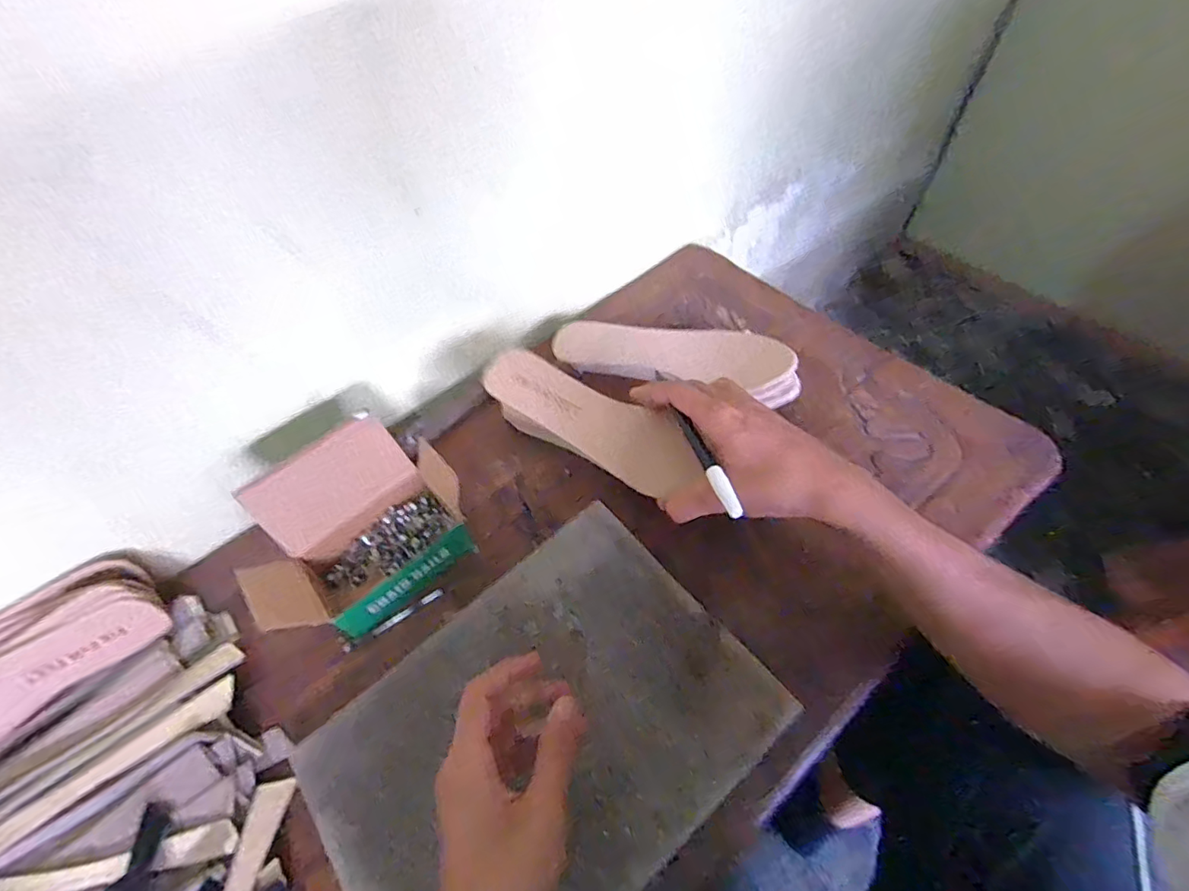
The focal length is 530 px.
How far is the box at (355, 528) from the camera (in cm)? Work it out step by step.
Edges: (247, 607), (454, 471)
True size across the view ~ 20.1 cm
Apparent size = sqrt((454 - 247)**2 + (607 - 471)**2) = 248 px
Depth = focal length * true size / apparent size = 530 * 20.1 / 248 = 43.0 cm
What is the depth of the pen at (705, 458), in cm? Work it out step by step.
Edges: (682, 412), (739, 519)
True size across the view ~ 8.4 cm
Apparent size = sqrt((739 - 682)**2 + (519 - 412)**2) = 121 px
Depth = focal length * true size / apparent size = 530 * 8.4 / 121 = 36.8 cm
